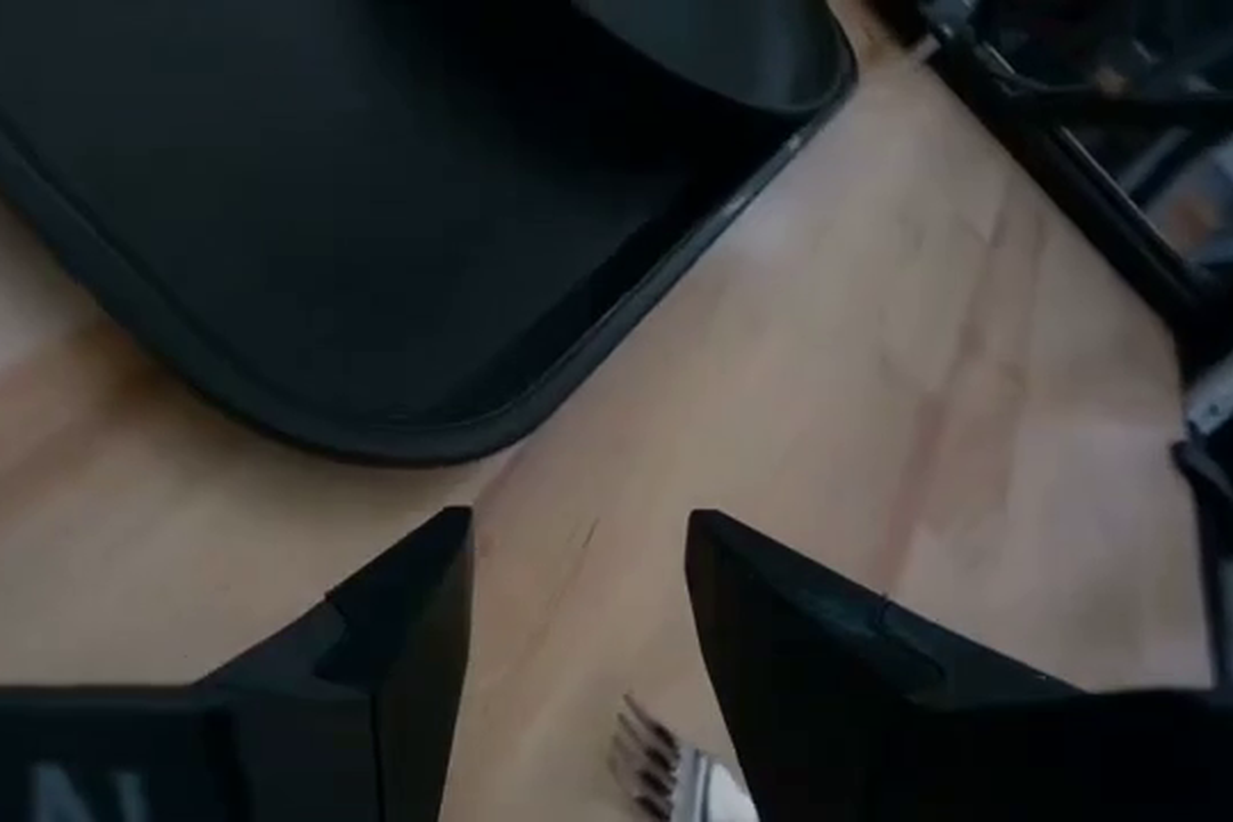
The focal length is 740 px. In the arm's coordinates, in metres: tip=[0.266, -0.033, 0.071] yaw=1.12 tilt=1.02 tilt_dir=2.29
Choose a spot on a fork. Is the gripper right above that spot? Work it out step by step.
Fork: pixel (681, 786)
Spot straight below the gripper: (356, 670)
Offset right in the image ~ 0.099 m
Offset up in the image ~ -0.021 m
Image right, in the arm's axes = (cos(yaw), sin(yaw)) = (cos(1.12), sin(1.12)) = (0.436, 0.900)
Image up, in the arm's axes = (-sin(yaw), cos(yaw)) = (-0.900, 0.436)
Move = offset right * image right + offset up * image up = 0.099 * (0.436, 0.900) + (-0.021) * (-0.900, 0.436) = (0.062, 0.080) m
Target = tip + move = (0.266, -0.033) + (0.062, 0.080) = (0.328, 0.047) m
Length of the move = sqrt(0.062**2 + 0.080**2) = 0.101 m
Lined up (within 0.02 m)? 0.101 >= 0.02, so no
